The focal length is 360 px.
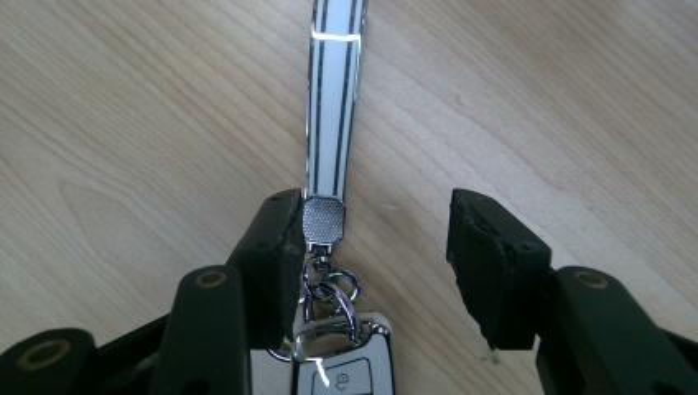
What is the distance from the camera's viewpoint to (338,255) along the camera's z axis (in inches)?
5.44

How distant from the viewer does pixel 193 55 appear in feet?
0.439

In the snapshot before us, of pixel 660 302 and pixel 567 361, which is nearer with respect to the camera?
pixel 567 361

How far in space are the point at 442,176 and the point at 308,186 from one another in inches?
2.00

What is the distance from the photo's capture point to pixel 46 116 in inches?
5.37

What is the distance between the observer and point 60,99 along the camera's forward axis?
0.136m

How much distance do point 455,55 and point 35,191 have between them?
170 mm

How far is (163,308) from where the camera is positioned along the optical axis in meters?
0.141

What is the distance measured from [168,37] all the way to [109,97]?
0.033 metres

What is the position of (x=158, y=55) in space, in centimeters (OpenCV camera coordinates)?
(-7.1, -5.4, 13.4)

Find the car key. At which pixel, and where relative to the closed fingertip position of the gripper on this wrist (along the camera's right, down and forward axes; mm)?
(343, 371), offset (-10, 50, 7)

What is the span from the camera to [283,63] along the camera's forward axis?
0.438ft

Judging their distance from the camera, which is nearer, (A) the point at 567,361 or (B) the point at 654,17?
(A) the point at 567,361

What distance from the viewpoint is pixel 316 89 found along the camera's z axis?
4.56 inches

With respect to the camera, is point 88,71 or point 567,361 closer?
point 567,361

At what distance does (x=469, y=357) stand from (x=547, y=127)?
0.094m

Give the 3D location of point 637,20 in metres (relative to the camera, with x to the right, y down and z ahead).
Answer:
(0.107, -0.065, 0.130)

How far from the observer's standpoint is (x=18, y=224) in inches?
5.50
